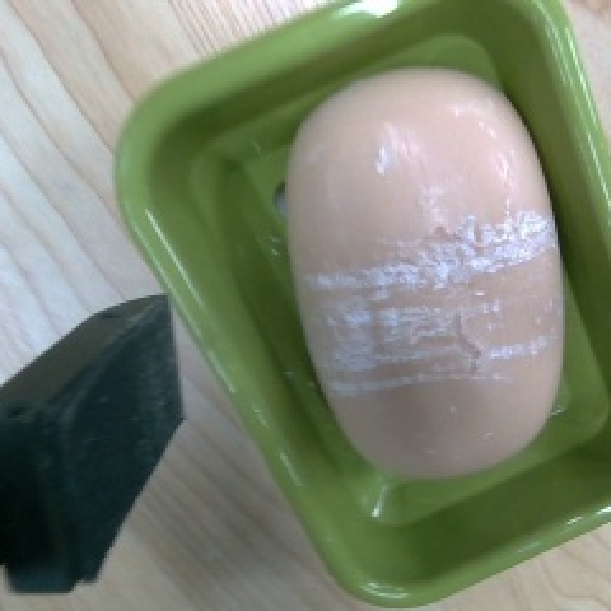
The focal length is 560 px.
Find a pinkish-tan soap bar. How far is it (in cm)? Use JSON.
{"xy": [426, 255], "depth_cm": 10.8}
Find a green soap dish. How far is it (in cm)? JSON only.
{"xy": [413, 538], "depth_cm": 14.7}
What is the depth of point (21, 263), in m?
0.14
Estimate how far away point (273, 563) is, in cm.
16.8
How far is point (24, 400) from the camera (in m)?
0.06
